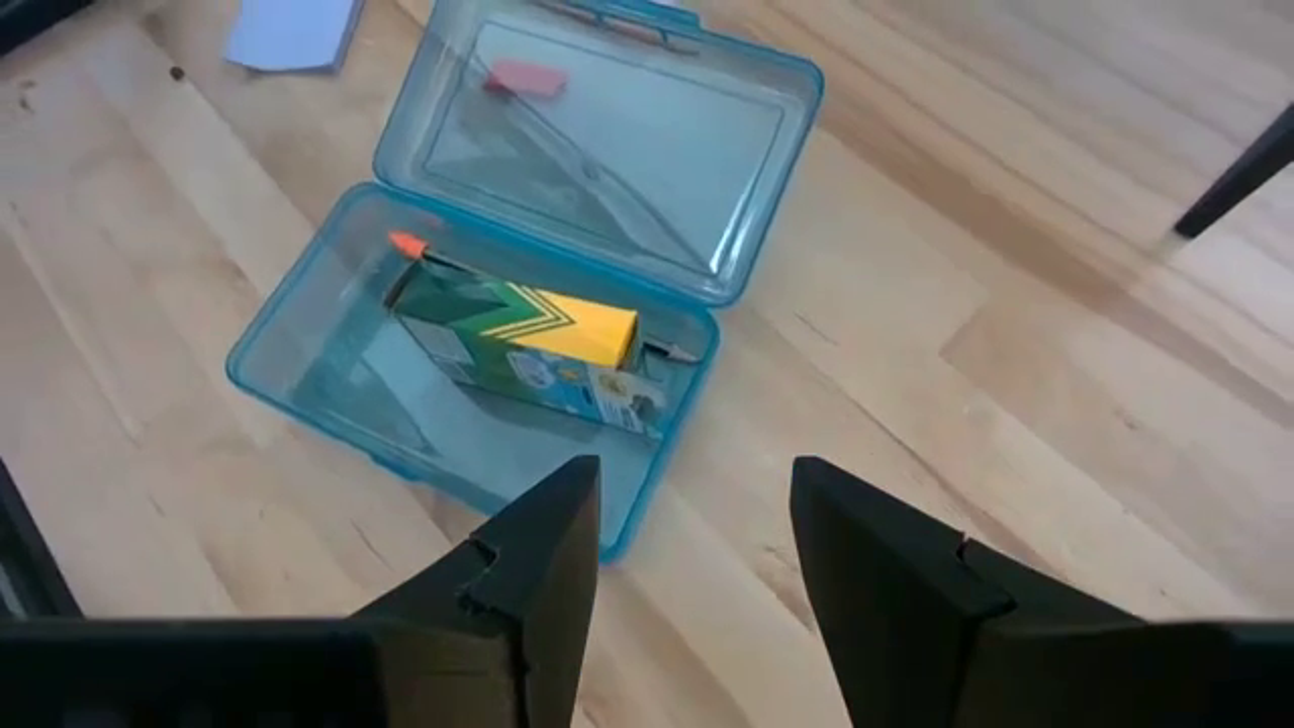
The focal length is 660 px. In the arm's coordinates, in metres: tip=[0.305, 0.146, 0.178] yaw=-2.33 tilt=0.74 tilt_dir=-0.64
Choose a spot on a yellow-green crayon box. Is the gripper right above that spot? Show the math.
Yellow-green crayon box: at (520, 342)
Going straight down, the gripper lands at: (712, 570)
Gap right in the picture ≈ -0.071 m
Gap up in the picture ≈ 0.080 m
Picture right, in the arm's axes = (cos(yaw), sin(yaw)) = (cos(-2.33), sin(-2.33)) = (-0.688, -0.725)
Picture up, in the arm's axes = (-sin(yaw), cos(yaw)) = (0.725, -0.688)
Move = gap right × picture right + gap up × picture up = -0.071 × (-0.688, -0.725) + 0.080 × (0.725, -0.688) = (0.107, -0.004) m
Target = tip + move = (0.305, 0.146) + (0.107, -0.004) = (0.412, 0.142) m
Distance to move = √(0.107² + (-0.004)²) = 0.107 m
Lined up (within 0.02 m)? 0.107 ≥ 0.02, so no
